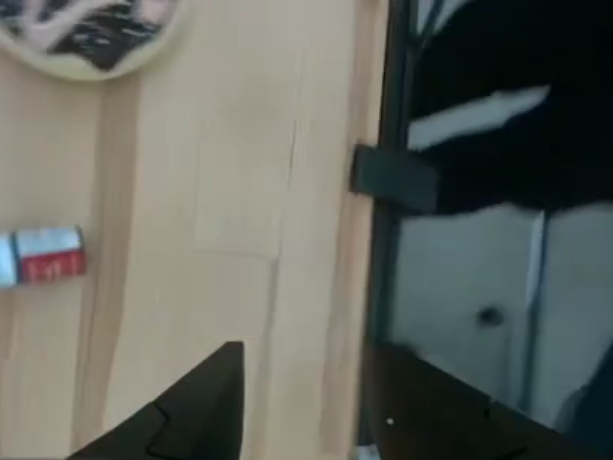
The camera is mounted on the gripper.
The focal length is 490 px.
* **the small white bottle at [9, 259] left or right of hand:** left
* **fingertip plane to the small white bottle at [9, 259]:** 6.7 centimeters
